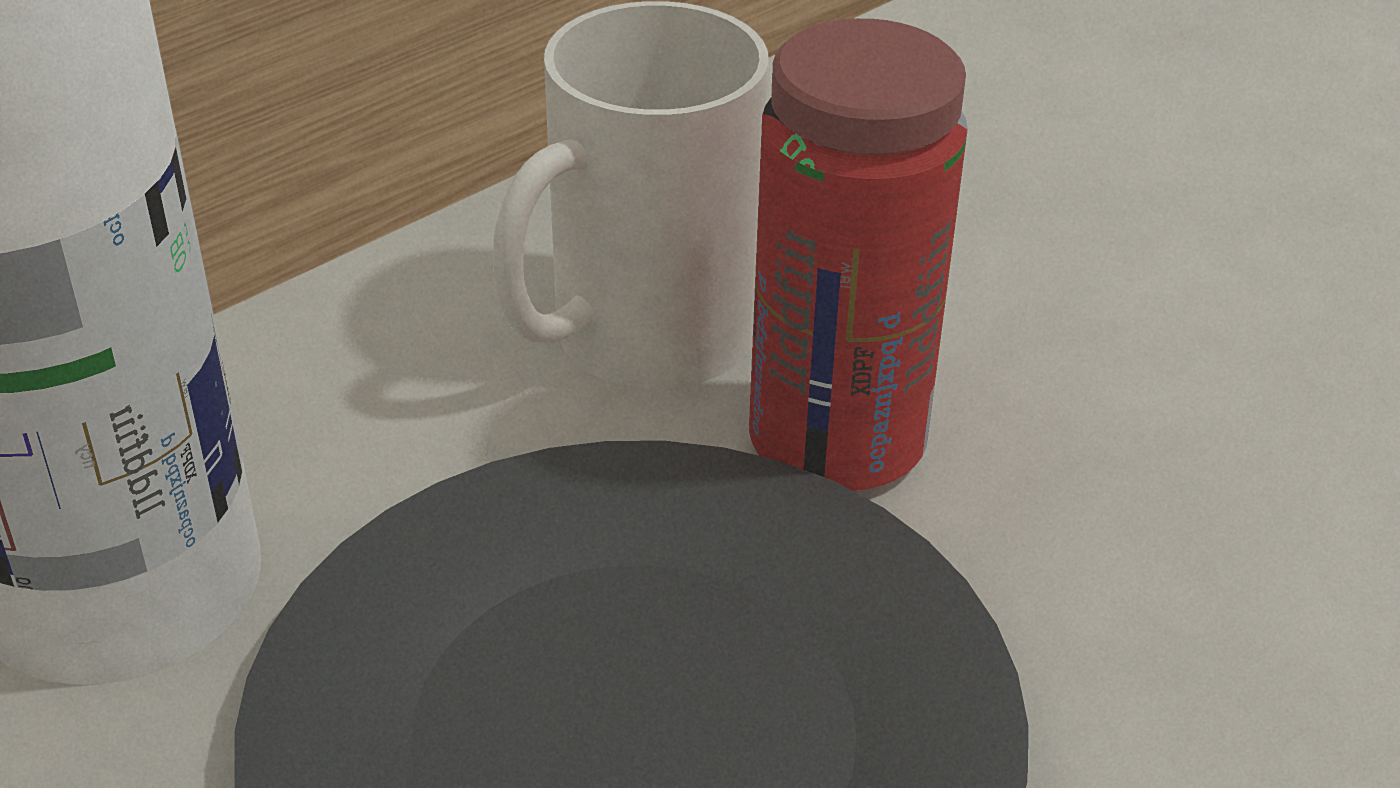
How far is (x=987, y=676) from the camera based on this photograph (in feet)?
1.708

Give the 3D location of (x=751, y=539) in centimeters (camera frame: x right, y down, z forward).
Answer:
(1.6, 4.6, 56.7)

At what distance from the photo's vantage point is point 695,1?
217.5 centimetres

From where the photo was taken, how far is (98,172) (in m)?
0.435

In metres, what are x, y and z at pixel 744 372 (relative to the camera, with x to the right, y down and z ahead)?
(0.016, -0.008, 0.644)

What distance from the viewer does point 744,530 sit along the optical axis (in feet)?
1.868

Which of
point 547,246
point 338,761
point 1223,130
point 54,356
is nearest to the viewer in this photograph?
point 54,356

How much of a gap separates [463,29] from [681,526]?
1.636 metres

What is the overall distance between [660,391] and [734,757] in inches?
6.51

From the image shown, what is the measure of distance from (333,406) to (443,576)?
0.103m

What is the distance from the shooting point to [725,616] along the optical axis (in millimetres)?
550

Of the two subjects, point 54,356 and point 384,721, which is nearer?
point 54,356

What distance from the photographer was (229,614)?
0.547 meters

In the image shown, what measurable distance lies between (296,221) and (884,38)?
4.477ft

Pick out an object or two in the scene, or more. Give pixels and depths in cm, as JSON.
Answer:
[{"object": "mug", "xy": [644, 194], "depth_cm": 58.4}]

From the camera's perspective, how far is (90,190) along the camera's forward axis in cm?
43.5

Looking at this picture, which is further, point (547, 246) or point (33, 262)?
point (547, 246)

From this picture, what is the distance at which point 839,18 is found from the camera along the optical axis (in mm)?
2148
